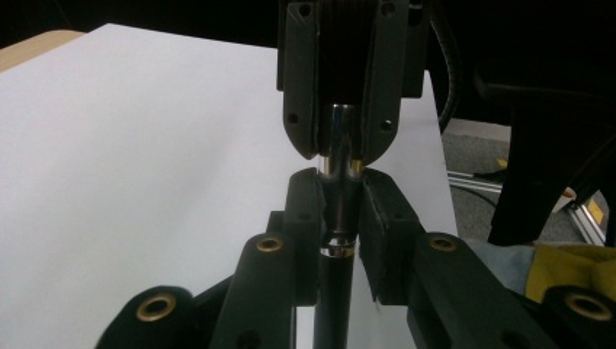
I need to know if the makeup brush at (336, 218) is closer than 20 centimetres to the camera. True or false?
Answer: True
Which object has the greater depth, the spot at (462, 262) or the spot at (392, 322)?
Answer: The spot at (392, 322)
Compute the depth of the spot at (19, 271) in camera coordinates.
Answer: 18.9 centimetres
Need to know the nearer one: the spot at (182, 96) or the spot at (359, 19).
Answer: The spot at (359, 19)
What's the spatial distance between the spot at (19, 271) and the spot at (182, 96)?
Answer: 21.9 centimetres
